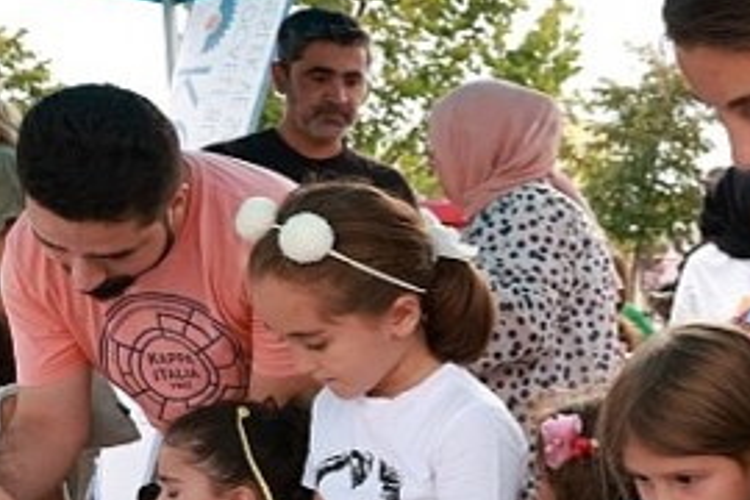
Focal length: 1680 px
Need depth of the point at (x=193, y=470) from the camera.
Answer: approximately 5.2 feet
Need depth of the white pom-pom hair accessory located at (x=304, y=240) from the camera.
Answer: approximately 4.6 feet
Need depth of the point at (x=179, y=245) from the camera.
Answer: approximately 5.4 feet
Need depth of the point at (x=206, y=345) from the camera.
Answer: approximately 5.5 feet
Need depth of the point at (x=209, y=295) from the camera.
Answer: approximately 5.4 feet
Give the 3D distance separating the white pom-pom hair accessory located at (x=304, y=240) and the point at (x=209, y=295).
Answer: approximately 1.0 feet
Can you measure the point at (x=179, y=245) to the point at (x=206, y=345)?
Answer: approximately 0.3 feet
